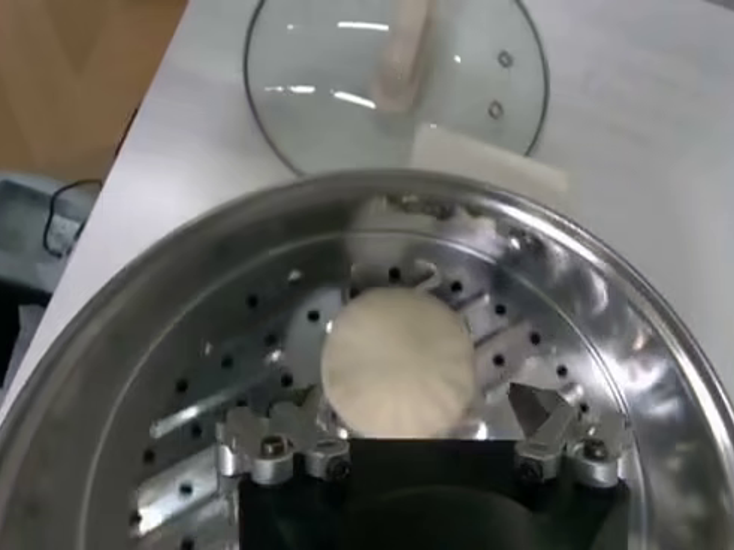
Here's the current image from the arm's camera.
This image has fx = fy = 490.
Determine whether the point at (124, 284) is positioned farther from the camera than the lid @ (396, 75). nope
